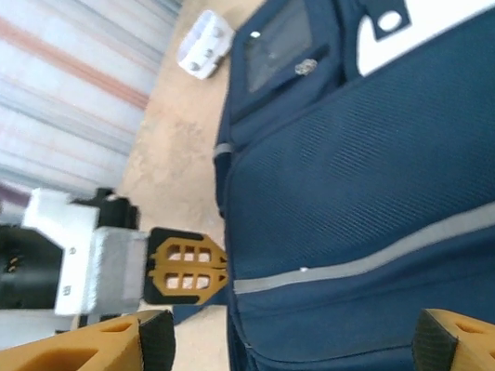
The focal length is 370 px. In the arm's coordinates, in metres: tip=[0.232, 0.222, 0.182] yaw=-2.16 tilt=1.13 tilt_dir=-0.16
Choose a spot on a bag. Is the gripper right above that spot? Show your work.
Bag: pixel (410, 192)
Spot straight below the gripper: (431, 351)
Offset right in the picture ≈ 0.006 m (measured parallel to the ground, though from here the point appears left of the landing spot)
Offset up in the picture ≈ 0.070 m
Picture right, in the arm's axes = (cos(yaw), sin(yaw)) = (cos(-2.16), sin(-2.16)) = (-0.556, -0.831)
Picture up, in the arm's axes = (-sin(yaw), cos(yaw)) = (0.831, -0.556)
Move = offset right * picture right + offset up * picture up = 0.006 * (-0.556, -0.831) + 0.070 * (0.831, -0.556) = (0.055, -0.044) m
Goal = tip + move = (0.232, 0.222) + (0.055, -0.044) = (0.287, 0.178) m
Distance to move = sqrt(0.055^2 + (-0.044)^2) = 0.070 m
Lined up (within 0.02 m)? 0.070 >= 0.02, so no
